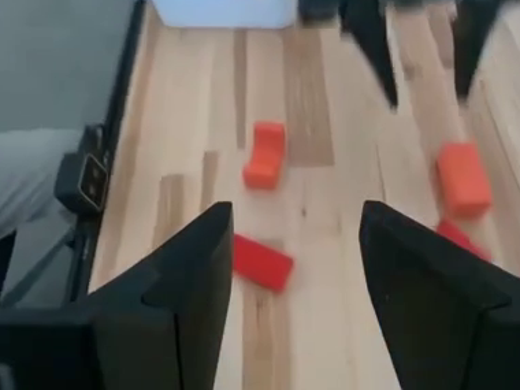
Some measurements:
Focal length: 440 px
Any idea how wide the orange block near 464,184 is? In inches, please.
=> 1.5
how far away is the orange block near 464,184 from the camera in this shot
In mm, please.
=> 381
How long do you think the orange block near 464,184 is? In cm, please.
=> 6.9
